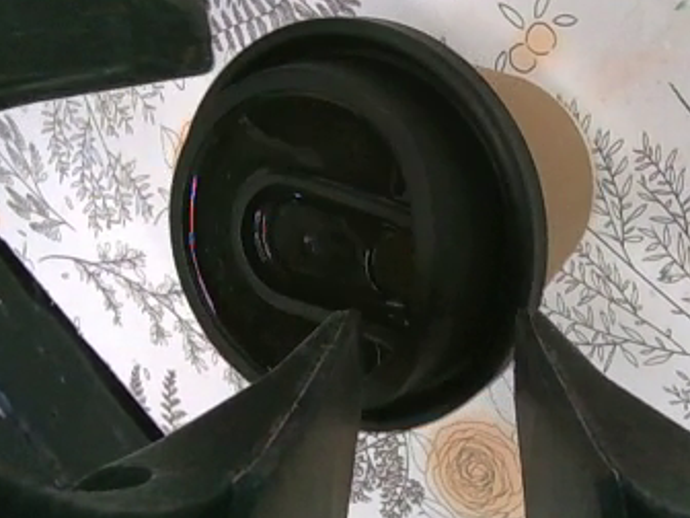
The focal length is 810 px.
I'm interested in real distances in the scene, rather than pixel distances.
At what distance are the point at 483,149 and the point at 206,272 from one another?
0.230ft

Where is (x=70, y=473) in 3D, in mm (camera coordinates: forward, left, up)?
(403, 128, -101)

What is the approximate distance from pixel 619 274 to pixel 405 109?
0.116 meters

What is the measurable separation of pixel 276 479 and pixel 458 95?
0.093 metres

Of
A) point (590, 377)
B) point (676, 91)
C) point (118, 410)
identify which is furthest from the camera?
point (118, 410)

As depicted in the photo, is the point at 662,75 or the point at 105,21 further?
the point at 662,75

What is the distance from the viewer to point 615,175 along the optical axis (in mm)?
229

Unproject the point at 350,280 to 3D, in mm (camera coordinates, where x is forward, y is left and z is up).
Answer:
(162, -1, -4)

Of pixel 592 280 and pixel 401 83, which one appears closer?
pixel 401 83

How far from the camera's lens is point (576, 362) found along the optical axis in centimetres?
11.3

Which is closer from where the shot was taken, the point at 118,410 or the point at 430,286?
the point at 430,286

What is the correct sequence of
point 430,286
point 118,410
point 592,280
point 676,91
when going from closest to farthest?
point 430,286 < point 676,91 < point 592,280 < point 118,410

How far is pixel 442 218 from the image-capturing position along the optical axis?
0.144 metres

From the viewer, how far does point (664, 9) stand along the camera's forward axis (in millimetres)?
210

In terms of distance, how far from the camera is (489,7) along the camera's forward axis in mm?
237

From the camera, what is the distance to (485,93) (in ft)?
0.498

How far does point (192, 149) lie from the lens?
0.594 ft

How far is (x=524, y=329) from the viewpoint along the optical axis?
0.433ft

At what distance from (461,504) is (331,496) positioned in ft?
0.607

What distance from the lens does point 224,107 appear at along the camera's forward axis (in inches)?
6.71

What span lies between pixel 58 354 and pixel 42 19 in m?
0.296

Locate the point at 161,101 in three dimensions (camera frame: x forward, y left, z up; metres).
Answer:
(0.317, 0.069, 0.060)

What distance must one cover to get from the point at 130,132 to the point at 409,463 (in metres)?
0.168
